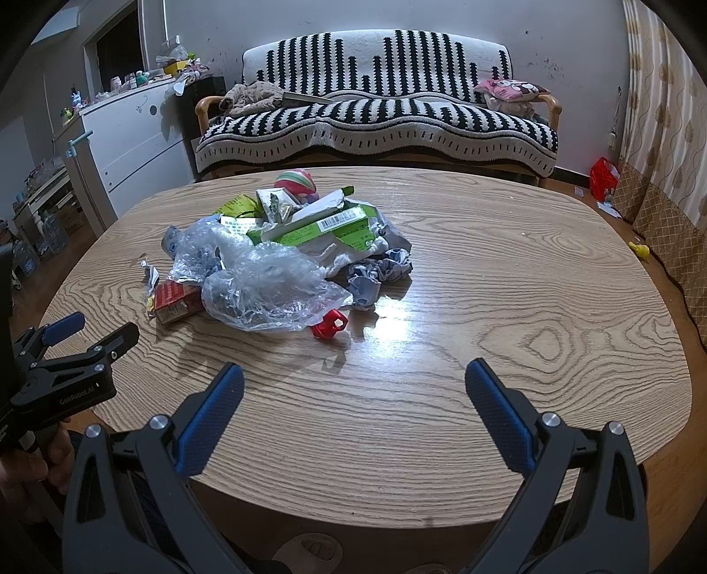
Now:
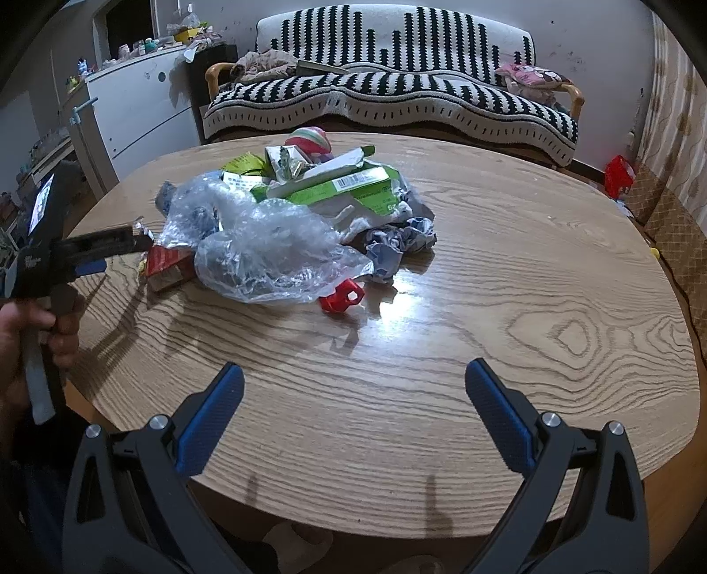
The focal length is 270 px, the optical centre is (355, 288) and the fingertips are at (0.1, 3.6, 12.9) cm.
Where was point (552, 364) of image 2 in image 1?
[524, 370]
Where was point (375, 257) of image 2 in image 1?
[356, 289]
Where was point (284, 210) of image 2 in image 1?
[276, 252]
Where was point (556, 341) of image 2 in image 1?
[527, 349]
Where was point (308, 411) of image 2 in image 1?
[305, 422]
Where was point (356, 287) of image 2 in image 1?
[340, 315]
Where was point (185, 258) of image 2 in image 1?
[191, 294]
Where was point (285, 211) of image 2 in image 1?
[277, 252]
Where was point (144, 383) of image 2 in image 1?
[159, 405]
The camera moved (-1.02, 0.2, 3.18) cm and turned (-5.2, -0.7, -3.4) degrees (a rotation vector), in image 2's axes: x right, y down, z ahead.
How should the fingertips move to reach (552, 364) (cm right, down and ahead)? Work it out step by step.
In image 1: (524, 370)
Lens distortion: too large to triangulate
Depth by eye ≈ 16.2 cm
Right of the camera ≈ 15.3 cm
Down from the camera ≈ 5.9 cm
From the fingertips = (right, down, depth) - fingertips = (15.3, 5.9, 16.2) - (0.1, 3.6, 12.9) = (15.2, 2.3, 3.3) cm
Between the fingers? no
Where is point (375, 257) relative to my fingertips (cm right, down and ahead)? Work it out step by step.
In image 1: (356, 289)
Lens distortion: small
Without the rotation = (356, 289) rotated by (5.2, 0.7, 3.4) degrees = (360, 265)
Parallax in x = 360 - 375 = -15 px
Pixels from centre = 360 - 355 = 5 px
Depth = (focal length · move right - pixels from centre · move ahead) / parallax = (270 · (-1.02) - 5 · 3.18) / (-15) = (-275.4 - 15.9) / (-15) = -291.3 / (-15) = 19.4 cm
Right of the camera = (x - centre x) · depth / focal length = (375 - 355) · 19.4 / 270 = 1.4 cm
Down from the camera = (y - centre y) · depth / focal length = (257 - 288) · 19.4 / 270 = -2.2 cm
From the fingertips = (right, down, depth) - fingertips = (1.4, -2.2, 19.4) - (0.1, 3.6, 12.9) = (1.3, -5.8, 6.5) cm
Between the fingers? no
